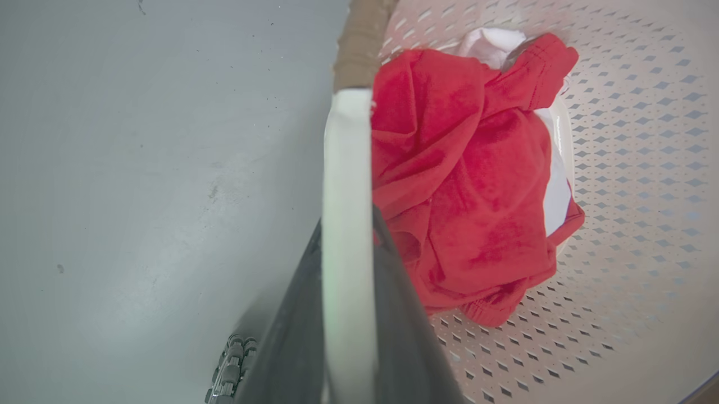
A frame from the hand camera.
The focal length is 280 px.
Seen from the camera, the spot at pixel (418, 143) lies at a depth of 7.2 in.
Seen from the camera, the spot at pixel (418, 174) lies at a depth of 6.7 in.
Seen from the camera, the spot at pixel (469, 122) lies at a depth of 6.9 in.
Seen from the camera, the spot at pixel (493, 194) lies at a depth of 7.2 in.
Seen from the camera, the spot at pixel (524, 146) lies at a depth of 7.4 in.
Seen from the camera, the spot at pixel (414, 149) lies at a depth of 7.3 in.
